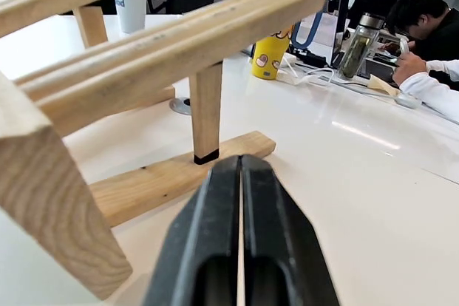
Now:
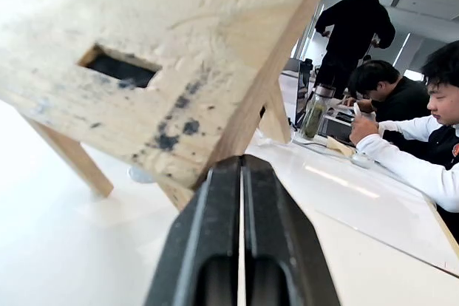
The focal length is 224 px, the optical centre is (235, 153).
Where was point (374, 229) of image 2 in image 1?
[426, 165]
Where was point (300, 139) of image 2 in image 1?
[338, 79]
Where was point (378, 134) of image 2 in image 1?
[426, 73]
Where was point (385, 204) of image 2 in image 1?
[435, 142]
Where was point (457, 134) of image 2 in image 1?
out of view
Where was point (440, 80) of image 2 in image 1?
out of view
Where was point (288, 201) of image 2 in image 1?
on the gripper
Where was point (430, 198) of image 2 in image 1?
out of view
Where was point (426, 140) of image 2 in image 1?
out of view
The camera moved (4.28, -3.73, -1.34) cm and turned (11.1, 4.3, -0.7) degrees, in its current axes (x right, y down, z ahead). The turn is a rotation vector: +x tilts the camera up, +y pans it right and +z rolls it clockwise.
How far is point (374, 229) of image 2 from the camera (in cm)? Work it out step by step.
Match in image 1: (426, 165)
Lens distortion: small
Without the rotation = (426, 165) rotated by (-11.1, -4.3, 0.7) degrees = (403, 210)
Shift in x = 403 − 374 = 29 px
Pixels from centre = 403 − 235 = 168 px
Depth = (focal length × move right − pixels from centre × move ahead) ÷ shift = (224 × 4.28 − 168 × (-1.34)) ÷ 29 = (958.72 − (-225.12)) ÷ 29 = 1183.84 ÷ 29 = 40.8 cm
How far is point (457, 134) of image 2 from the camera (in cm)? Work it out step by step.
Match in image 1: out of view, so can't triangulate
Estimated depth ≈ 77.4 cm
